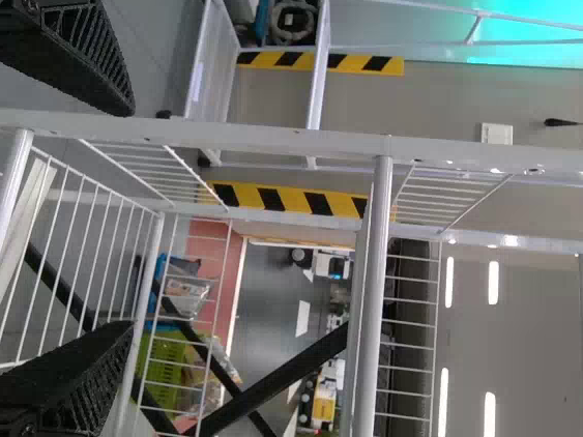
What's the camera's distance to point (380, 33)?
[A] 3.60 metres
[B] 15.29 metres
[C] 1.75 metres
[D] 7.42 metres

[C]

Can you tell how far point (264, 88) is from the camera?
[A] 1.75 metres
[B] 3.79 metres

[A]

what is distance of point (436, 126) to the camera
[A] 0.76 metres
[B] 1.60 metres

[B]

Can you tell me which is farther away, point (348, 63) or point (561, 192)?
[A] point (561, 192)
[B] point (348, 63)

[B]

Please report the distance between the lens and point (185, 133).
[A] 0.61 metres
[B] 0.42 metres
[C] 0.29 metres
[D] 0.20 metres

[C]

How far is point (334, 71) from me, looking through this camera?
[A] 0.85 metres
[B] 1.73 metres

[B]

